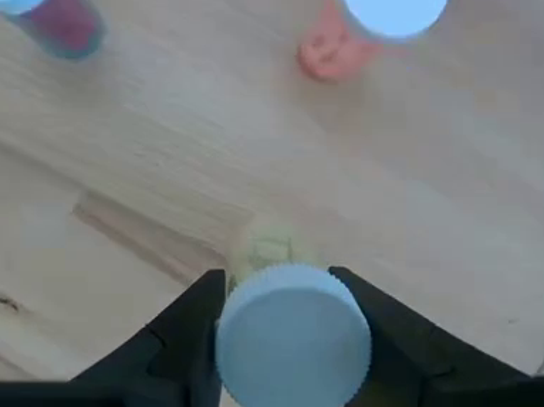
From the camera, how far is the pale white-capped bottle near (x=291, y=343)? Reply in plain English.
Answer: From the lens, the pale white-capped bottle near (x=291, y=343) is about 3.0in away.
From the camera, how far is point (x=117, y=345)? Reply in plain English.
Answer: From the lens, point (x=117, y=345) is about 8.4in away.
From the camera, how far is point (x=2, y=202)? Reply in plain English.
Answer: From the lens, point (x=2, y=202) is about 8.0in away.
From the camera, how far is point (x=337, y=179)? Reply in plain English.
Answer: From the lens, point (x=337, y=179) is about 6.9in away.
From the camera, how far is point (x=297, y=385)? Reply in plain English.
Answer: From the lens, point (x=297, y=385) is about 3.1in away.
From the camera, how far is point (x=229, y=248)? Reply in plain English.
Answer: From the lens, point (x=229, y=248) is about 6.8in away.
